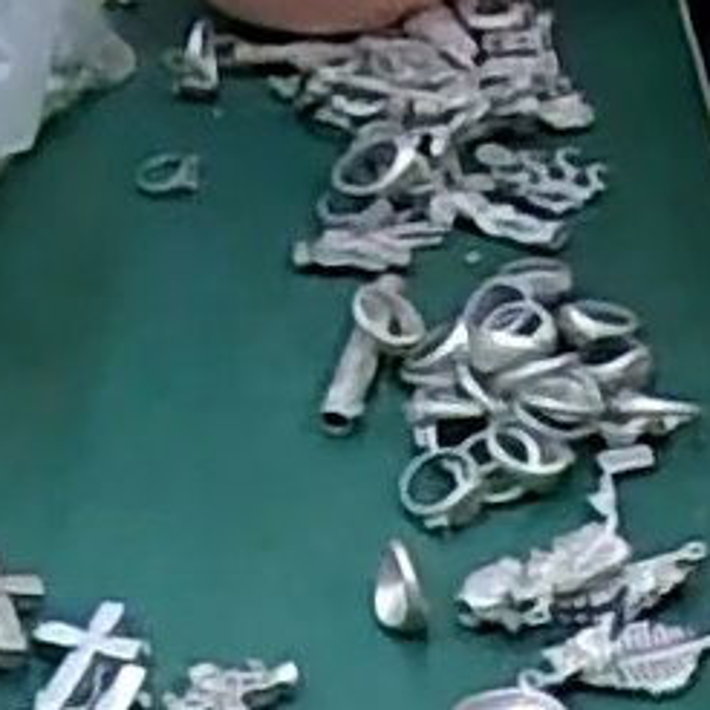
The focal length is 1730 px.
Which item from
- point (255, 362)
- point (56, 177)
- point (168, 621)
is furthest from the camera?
point (56, 177)

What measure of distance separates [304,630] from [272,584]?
0.75 inches

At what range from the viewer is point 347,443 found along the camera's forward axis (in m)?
0.47

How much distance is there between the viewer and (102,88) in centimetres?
60.4

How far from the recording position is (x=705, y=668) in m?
0.40

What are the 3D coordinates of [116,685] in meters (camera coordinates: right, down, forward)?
(-0.054, 0.076, 0.398)

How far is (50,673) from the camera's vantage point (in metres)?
0.40

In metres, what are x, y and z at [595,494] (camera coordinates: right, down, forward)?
(0.061, 0.035, 0.435)

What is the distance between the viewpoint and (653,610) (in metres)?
0.41

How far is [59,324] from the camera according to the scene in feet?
1.71

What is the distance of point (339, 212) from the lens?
536mm

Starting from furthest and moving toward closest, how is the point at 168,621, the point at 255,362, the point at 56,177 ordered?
the point at 56,177 > the point at 255,362 > the point at 168,621

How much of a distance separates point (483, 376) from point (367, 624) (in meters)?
0.08

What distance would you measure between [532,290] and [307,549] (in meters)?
0.11

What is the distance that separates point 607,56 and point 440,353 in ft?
0.60

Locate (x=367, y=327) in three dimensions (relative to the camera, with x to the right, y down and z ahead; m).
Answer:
(0.004, -0.008, 0.488)

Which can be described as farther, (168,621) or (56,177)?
(56,177)

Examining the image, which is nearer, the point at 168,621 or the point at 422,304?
the point at 168,621

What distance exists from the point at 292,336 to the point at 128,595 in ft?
0.36

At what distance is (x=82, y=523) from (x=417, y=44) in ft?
0.74

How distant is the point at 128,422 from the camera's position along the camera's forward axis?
485 millimetres

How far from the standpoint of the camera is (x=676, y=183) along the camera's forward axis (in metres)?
0.56
